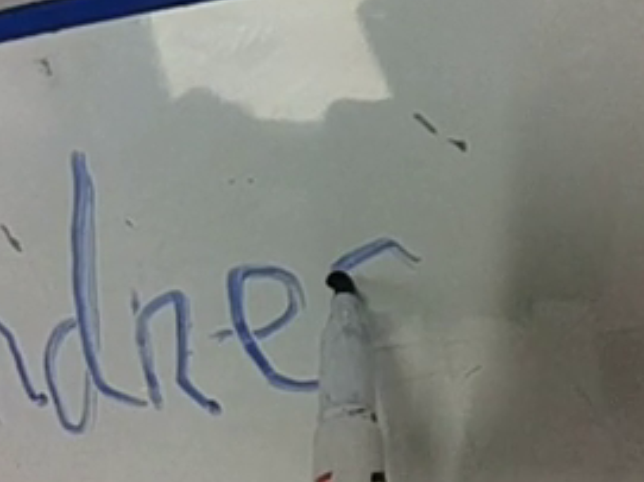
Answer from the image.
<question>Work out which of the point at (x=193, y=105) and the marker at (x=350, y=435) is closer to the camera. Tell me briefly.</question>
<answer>The marker at (x=350, y=435) sits closer.</answer>
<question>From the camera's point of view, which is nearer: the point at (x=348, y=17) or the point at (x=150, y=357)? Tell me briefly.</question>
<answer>Pretty sure it's the point at (x=348, y=17).</answer>
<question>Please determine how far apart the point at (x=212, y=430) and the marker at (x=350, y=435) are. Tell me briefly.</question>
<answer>I get 5.7 cm.</answer>
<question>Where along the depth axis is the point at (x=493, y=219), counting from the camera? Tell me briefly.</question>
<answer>Estimated at 13.7 cm.</answer>
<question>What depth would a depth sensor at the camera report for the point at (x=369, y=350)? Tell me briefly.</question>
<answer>The depth is 13.8 cm.</answer>
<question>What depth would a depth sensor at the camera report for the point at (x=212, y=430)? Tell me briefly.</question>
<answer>Approximately 16.2 cm.</answer>
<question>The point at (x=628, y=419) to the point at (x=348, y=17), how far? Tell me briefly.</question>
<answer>roughly 9.2 cm</answer>
